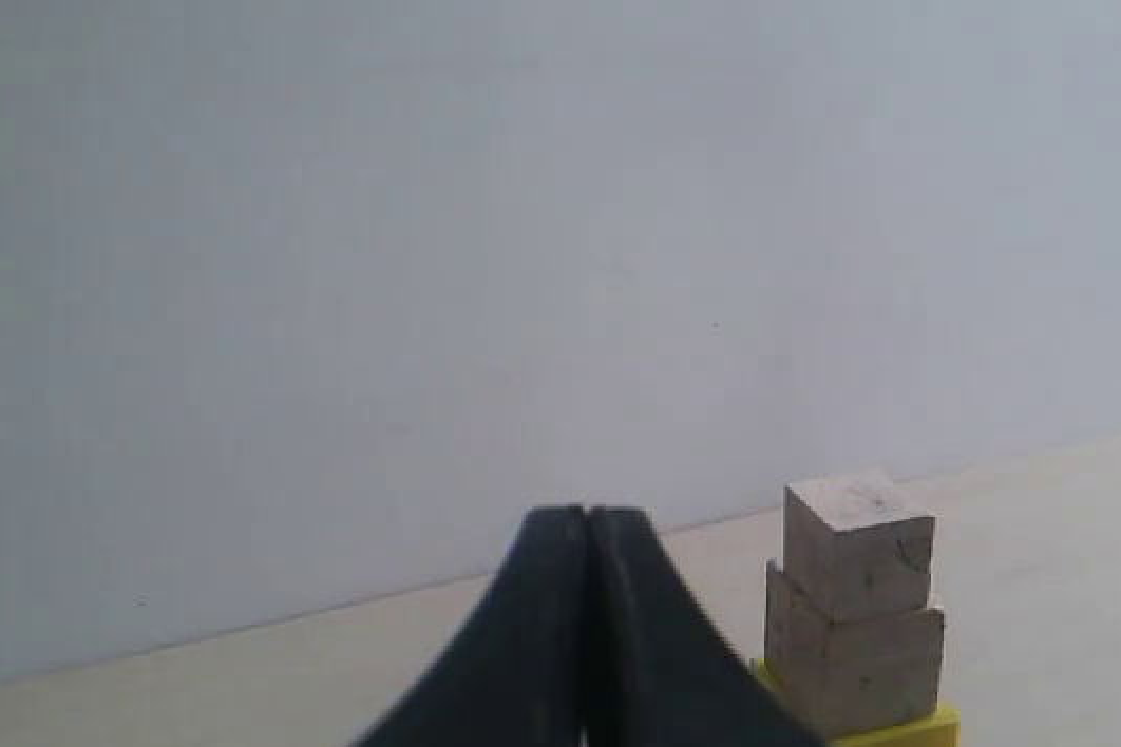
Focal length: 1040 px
[request] I'd like to know the width of the smaller wooden cube at pixel (853,534). Give it in cm.
[reply] 6cm.
[request] what depth is the smaller wooden cube at pixel (853,534) at
Give it in cm.
[reply] 36cm.
